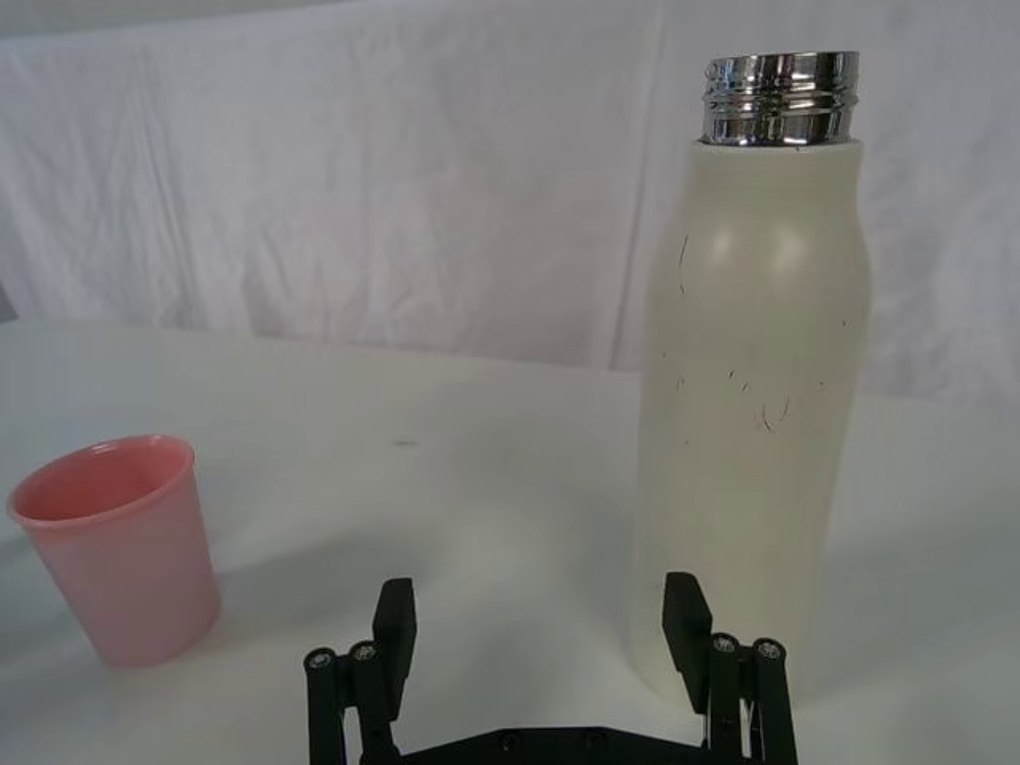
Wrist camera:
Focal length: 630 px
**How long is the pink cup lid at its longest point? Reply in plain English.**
Measured along its longest side, the pink cup lid is about 10.0 centimetres.

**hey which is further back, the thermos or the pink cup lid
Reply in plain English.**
Comparing the pink cup lid and the thermos, the more distant object is the pink cup lid.

